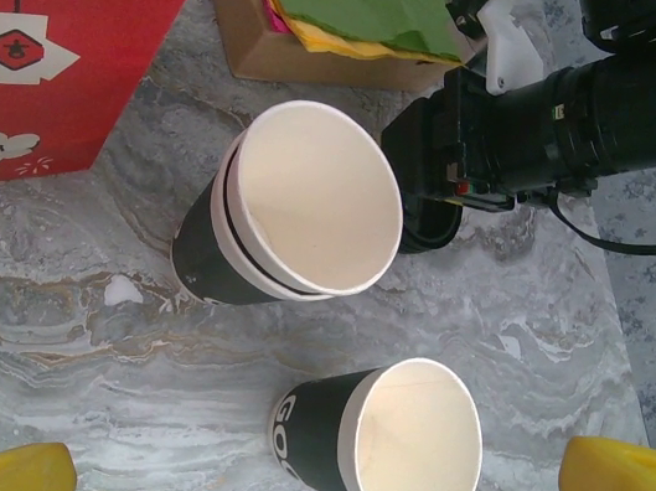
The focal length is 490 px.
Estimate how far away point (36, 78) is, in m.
0.173
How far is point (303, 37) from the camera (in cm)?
29.6
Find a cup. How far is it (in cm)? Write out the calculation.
Pixel: (385, 439)
Edge pixels: (302, 383), (477, 483)
Size in pixels = sqrt((477 - 302)**2 + (483 - 383)**2) = 202 px
Actual size ~ 11.3 cm
Depth = focal length * actual size / size in pixels = 490 * 11.3 / 202 = 27.4 cm
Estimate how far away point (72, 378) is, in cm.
26.1
